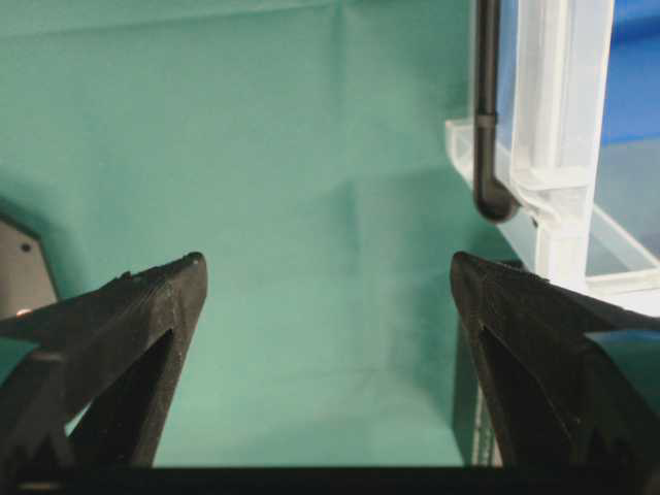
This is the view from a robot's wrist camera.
The depth of the point at (471, 18) is 35.7 cm.
Straight-line distance, the green counter seen at (310, 206) to the point at (29, 231): 16.1 cm.
In this image, the point at (84, 105) is behind the point at (40, 382) by roughly 26.3 cm.
The green counter seen at (310, 206) appears at a camera distance of 39.4 cm.
A string stretched from the point at (356, 28) to the point at (402, 37) would measure 2.6 cm.
The real-world distance between the point at (471, 18) and the point at (40, 382) is approximately 32.6 cm.
